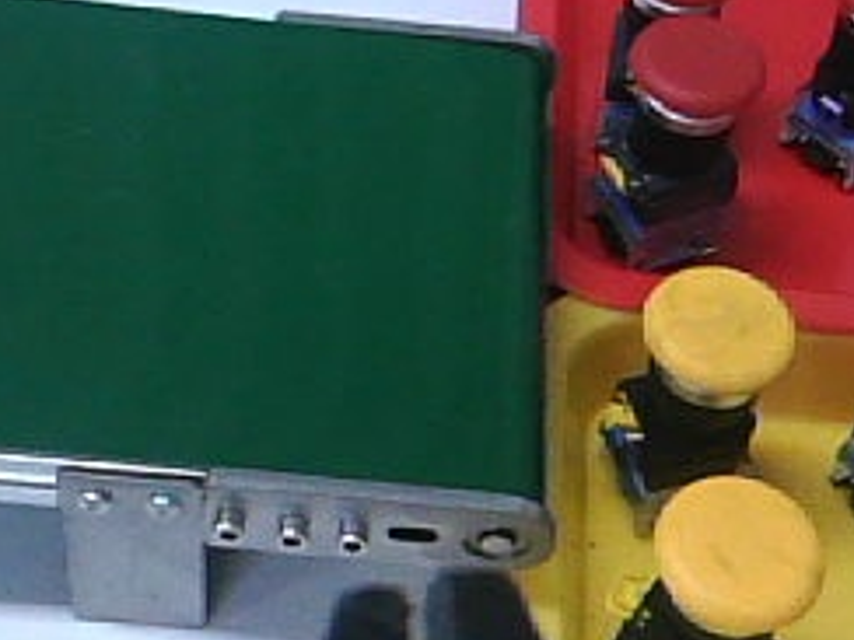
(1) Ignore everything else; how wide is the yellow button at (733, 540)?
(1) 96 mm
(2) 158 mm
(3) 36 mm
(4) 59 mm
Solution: 3
